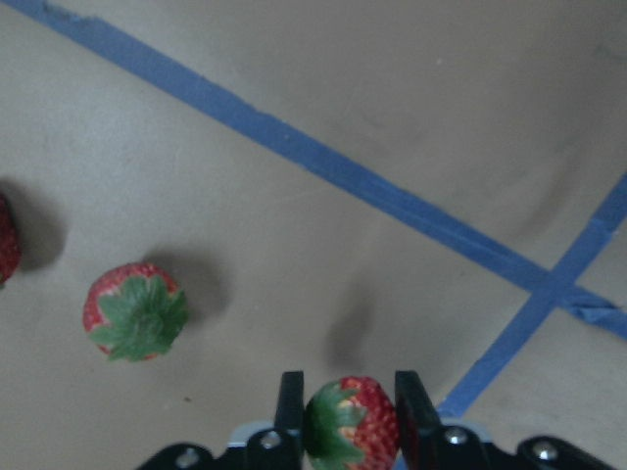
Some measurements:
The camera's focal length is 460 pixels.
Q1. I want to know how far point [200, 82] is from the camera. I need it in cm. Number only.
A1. 14.0

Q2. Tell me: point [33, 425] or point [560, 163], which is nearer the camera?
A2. point [560, 163]

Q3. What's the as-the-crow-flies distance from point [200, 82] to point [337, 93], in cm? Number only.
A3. 4.2

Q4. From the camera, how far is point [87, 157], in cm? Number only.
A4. 14.9

